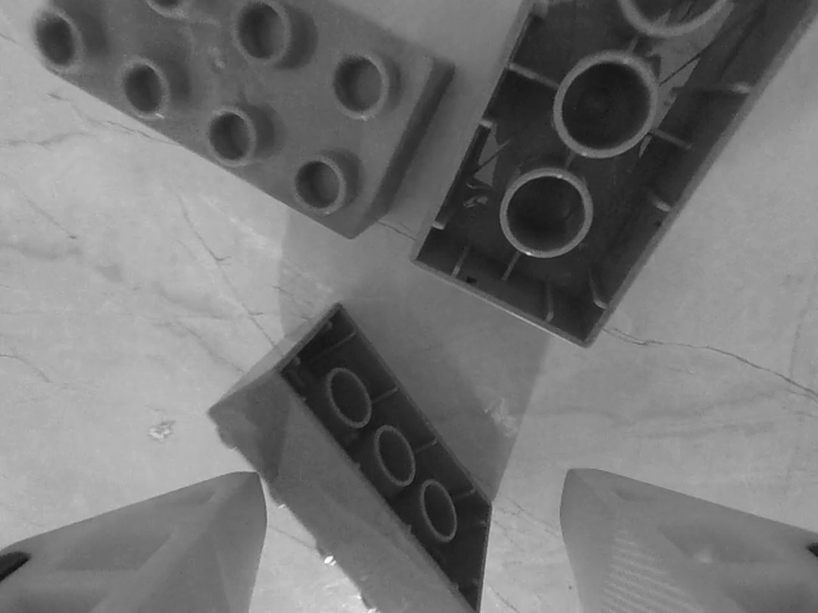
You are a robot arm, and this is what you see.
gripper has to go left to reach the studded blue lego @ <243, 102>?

Yes.

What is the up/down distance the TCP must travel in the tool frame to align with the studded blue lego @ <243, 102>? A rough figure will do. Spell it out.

Seven centimetres up.

